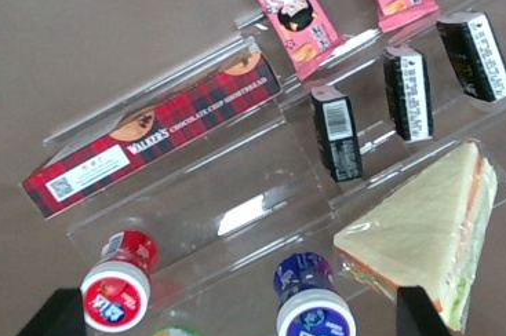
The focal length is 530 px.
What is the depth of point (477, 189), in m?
0.416
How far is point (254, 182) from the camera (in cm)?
57.1
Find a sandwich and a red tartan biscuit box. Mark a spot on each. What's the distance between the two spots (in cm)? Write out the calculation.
Sandwich: pixel (421, 238), depth ~ 38.3 cm
Red tartan biscuit box: pixel (94, 163), depth ~ 46.1 cm
Difference across the image ~ 26.7 cm
Depth difference = 46.1 - 38.3 = 7.8 cm
Straight-line distance = sqrt(difference across the image**2 + depth difference**2) = sqrt(26.7**2 + 7.8**2) = 27.8 cm
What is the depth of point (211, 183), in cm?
57.0
